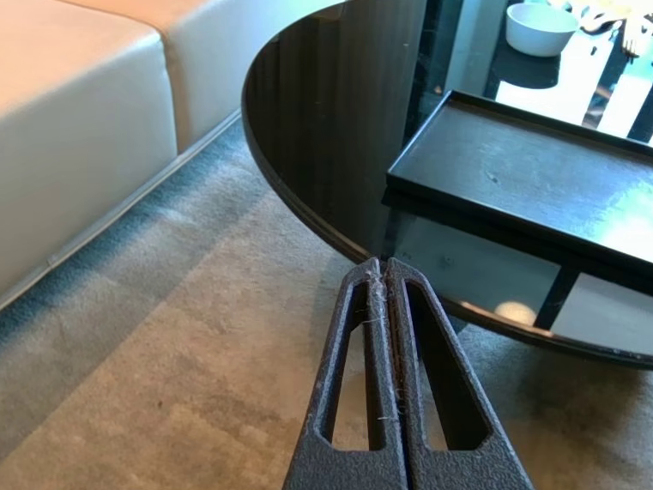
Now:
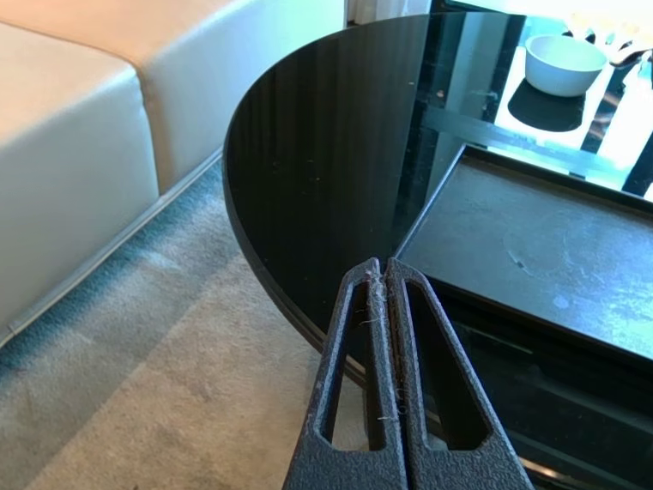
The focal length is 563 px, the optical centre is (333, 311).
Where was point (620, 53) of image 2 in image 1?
[594, 22]
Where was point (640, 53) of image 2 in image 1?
[612, 22]
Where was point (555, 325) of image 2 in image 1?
[522, 220]
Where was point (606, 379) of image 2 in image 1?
[562, 262]
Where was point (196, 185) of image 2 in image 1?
[208, 152]
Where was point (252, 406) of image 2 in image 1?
[263, 338]
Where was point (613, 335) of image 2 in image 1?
[571, 230]
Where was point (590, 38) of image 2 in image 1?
[568, 9]
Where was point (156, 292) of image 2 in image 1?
[174, 243]
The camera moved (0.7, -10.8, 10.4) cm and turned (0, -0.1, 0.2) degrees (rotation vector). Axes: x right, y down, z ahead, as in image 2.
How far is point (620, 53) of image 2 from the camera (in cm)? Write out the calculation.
Match in image 1: (594, 22)
Lens distortion: small
Without the rotation = (594, 22) rotated by (0, 0.1, -0.2) degrees = (594, 21)
Disparity in y = 21 - 53 = -32 px
Pixels from centre = 21 - 311 = -290 px
Depth = (focal length × move down - pixels from centre × move ahead) / disparity = (563 × (-10.8) - (-290) × 10.4) / (-32) = (-6080.4 - (-3016)) / (-32) = -3064.4 / (-32) = 95.8 cm
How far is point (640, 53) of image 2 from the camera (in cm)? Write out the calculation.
Match in image 1: (612, 22)
Lens distortion: small
Without the rotation = (612, 22) rotated by (0, 0.1, -0.2) degrees = (612, 21)
Disparity in y = 21 - 53 = -32 px
Pixels from centre = 21 - 311 = -290 px
Depth = (focal length × move down - pixels from centre × move ahead) / disparity = (563 × (-10.8) - (-290) × 10.4) / (-32) = (-6080.4 - (-3016)) / (-32) = -3064.4 / (-32) = 95.8 cm
